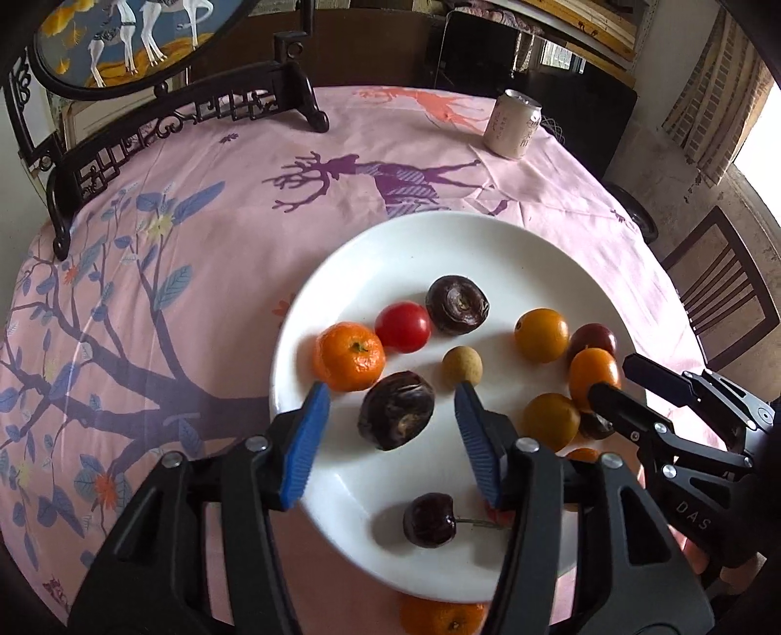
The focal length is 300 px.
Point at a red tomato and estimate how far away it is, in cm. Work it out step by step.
Pixel: (402, 327)
Edges: (396, 302), (409, 352)
Size in the image = √((409 - 396)² + (352 - 302)²) = 52 px
Physical size ≈ 2.9 cm
Distance from the camera = focal length · physical size / size in the image = 300 · 2.9 / 52 = 16.7 cm
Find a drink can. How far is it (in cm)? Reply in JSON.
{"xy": [516, 115], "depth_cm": 30.0}
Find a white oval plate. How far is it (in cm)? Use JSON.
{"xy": [359, 490], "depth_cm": 13.5}
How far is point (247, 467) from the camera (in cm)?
6.3
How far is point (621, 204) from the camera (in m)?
0.97
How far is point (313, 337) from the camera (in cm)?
16.1
